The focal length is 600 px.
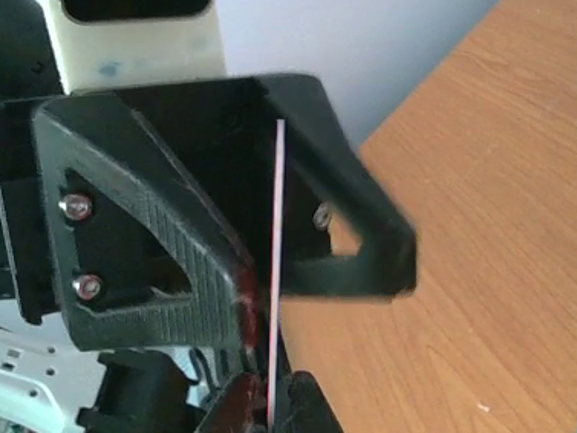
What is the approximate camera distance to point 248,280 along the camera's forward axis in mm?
105

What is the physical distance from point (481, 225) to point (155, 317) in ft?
1.223

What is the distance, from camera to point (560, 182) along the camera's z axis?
419mm

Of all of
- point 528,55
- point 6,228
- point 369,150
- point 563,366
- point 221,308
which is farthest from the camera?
point 369,150

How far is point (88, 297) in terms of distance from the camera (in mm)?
145

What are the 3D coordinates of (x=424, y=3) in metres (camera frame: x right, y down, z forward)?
(0.152, -0.237, 0.663)

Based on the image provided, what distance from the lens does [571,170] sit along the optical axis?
41.7 cm

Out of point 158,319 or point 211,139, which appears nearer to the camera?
point 158,319

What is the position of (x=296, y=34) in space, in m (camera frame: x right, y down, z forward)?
(0.008, -0.202, 0.657)

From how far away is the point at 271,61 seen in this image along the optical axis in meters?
0.667

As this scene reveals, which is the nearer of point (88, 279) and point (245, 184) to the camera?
point (88, 279)

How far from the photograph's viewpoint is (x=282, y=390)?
8.4cm

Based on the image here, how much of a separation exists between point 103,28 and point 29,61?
0.229 feet

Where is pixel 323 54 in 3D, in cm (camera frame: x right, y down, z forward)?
(3.9, -18.4, 67.3)

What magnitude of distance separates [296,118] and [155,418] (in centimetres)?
35.3

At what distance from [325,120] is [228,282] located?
0.065 metres

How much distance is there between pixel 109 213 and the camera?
0.144 metres

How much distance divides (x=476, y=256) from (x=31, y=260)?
34.8cm

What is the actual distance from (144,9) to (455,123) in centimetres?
43.7

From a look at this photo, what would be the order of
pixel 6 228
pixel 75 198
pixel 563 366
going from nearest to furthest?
1. pixel 75 198
2. pixel 6 228
3. pixel 563 366

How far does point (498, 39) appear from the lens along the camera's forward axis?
0.568 meters

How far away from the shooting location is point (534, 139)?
0.460 metres

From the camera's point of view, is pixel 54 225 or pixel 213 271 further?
pixel 54 225
